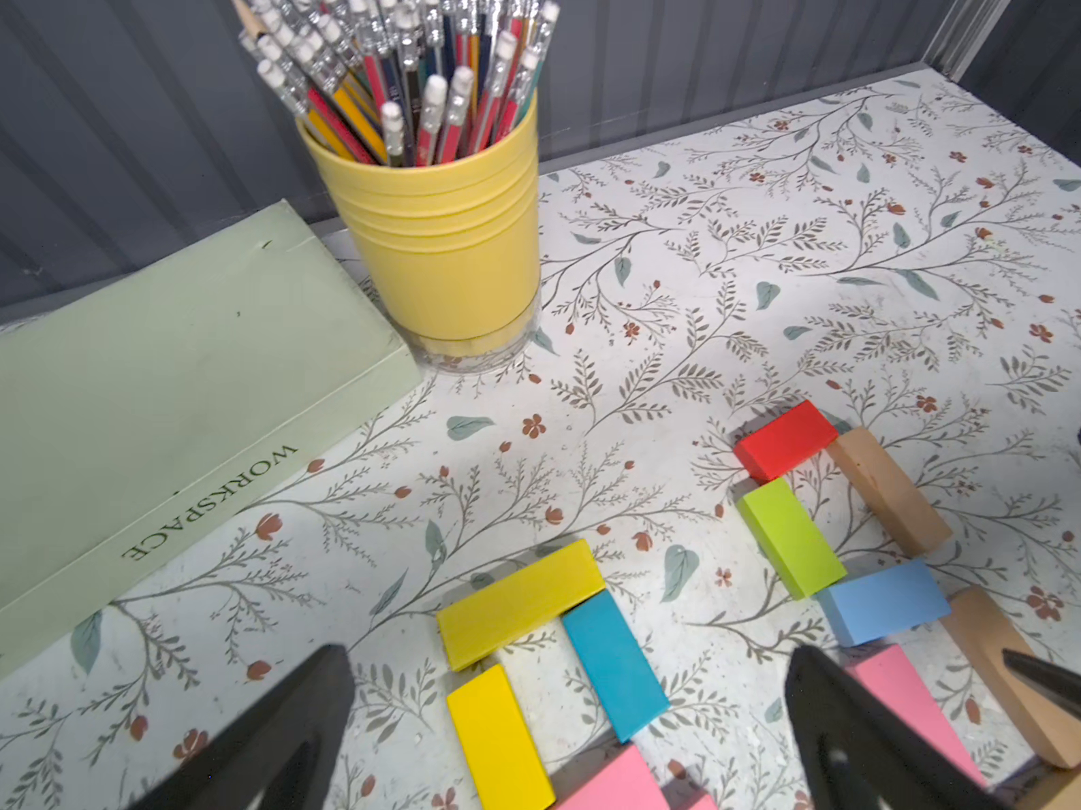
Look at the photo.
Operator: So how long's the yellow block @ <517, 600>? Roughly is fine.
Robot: 9 centimetres.
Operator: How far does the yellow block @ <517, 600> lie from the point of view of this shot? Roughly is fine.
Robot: 25 centimetres.
